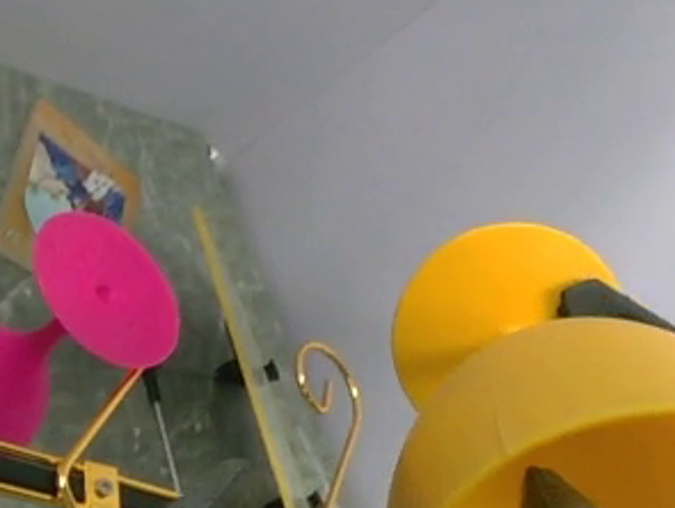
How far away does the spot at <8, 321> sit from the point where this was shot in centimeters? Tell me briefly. That's 73.2 cm.
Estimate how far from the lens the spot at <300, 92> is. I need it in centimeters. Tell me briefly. Approximately 110.8 cm.
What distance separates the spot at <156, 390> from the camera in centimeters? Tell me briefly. Around 81.8 cm.
